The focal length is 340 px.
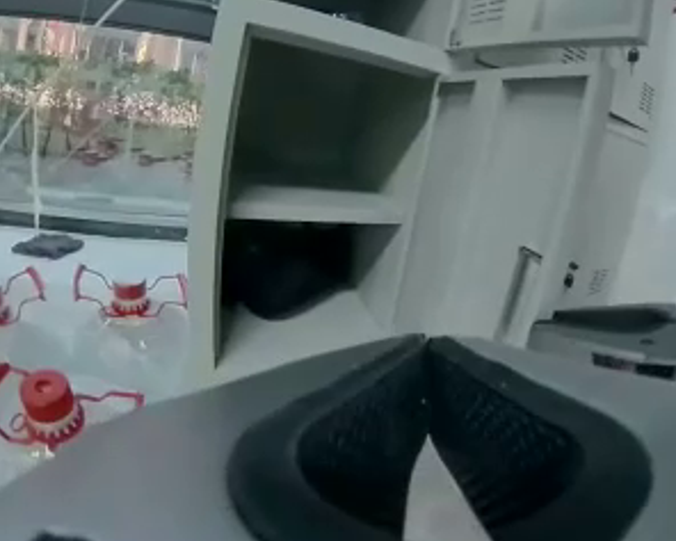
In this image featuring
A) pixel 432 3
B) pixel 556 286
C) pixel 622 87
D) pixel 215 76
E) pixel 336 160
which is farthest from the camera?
pixel 336 160

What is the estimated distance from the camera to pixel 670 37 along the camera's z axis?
1.445ft

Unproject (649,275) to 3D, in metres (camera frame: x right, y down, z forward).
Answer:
(0.758, 0.061, 0.660)

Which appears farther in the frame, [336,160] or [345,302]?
[336,160]

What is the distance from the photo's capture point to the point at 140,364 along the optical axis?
0.566m

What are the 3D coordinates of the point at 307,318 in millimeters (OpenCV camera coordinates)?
(-51, 80, 602)

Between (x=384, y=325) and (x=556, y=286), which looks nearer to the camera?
(x=556, y=286)

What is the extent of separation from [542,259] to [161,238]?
1.101m

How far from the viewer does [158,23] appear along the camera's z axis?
31.26 inches

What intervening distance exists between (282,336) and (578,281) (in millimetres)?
614

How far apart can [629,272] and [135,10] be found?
1495mm

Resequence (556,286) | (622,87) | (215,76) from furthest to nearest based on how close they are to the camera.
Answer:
(622,87) → (215,76) → (556,286)

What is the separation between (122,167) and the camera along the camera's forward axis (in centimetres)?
100.1

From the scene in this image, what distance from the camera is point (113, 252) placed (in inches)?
37.61

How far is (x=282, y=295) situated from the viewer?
57.7cm

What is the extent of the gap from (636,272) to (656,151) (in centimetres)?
31.1

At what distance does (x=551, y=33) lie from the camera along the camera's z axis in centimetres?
21.7

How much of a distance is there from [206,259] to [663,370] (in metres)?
0.413

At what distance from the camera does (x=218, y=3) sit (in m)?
0.784

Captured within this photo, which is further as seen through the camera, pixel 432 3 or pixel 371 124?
pixel 371 124

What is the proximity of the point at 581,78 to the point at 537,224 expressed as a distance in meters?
0.124

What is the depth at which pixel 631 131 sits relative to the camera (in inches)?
20.21

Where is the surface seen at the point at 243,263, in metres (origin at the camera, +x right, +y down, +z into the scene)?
(-0.151, -0.008, 0.575)
